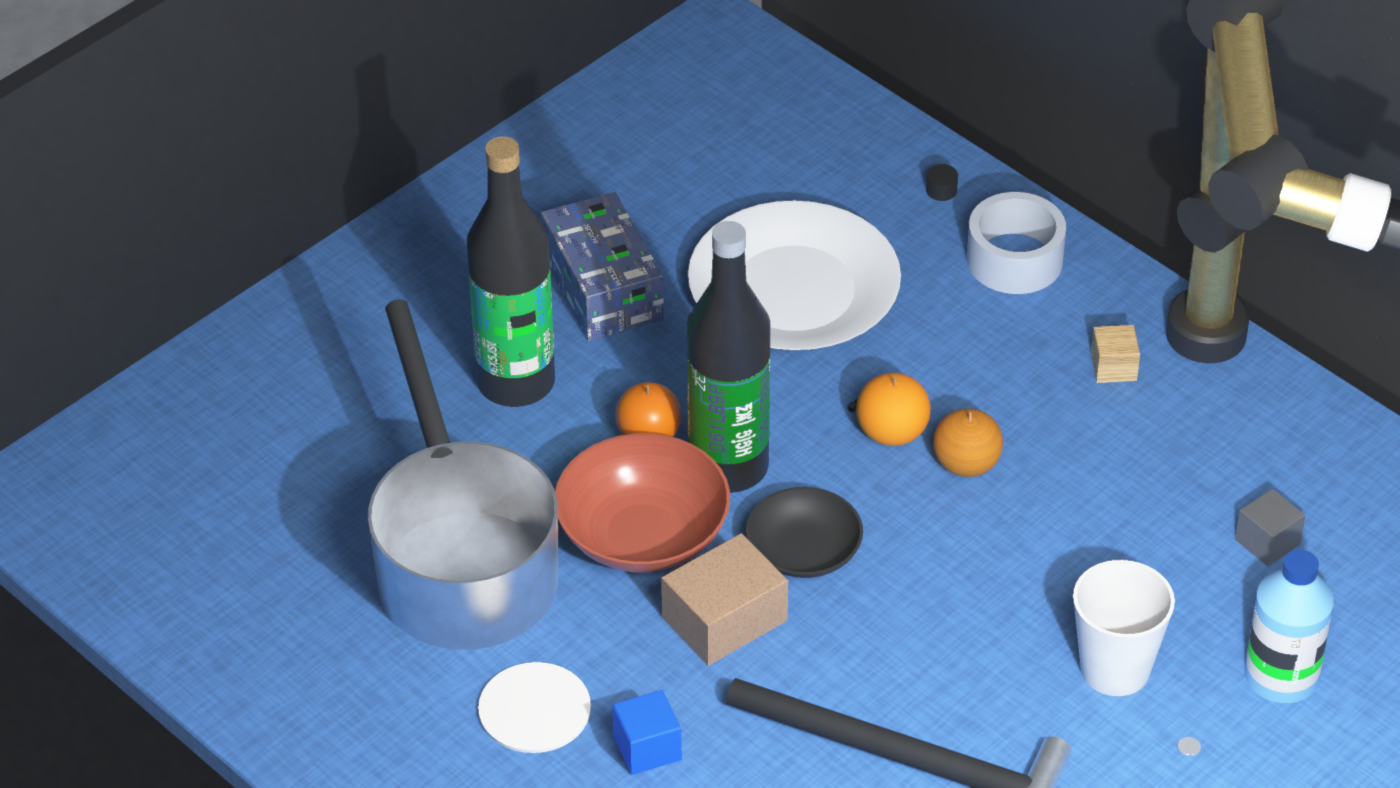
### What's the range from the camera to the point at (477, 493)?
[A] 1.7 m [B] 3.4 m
B

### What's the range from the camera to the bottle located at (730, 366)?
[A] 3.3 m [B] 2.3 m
A

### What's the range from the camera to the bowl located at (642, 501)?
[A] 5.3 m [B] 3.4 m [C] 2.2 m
B

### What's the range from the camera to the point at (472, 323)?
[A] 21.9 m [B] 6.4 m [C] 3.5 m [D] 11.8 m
C

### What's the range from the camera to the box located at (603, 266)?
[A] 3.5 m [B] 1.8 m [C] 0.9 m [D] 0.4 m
A

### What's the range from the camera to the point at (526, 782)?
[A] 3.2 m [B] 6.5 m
A

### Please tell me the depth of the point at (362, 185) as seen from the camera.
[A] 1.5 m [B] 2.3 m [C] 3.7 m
C

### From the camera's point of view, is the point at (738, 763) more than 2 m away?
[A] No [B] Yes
B

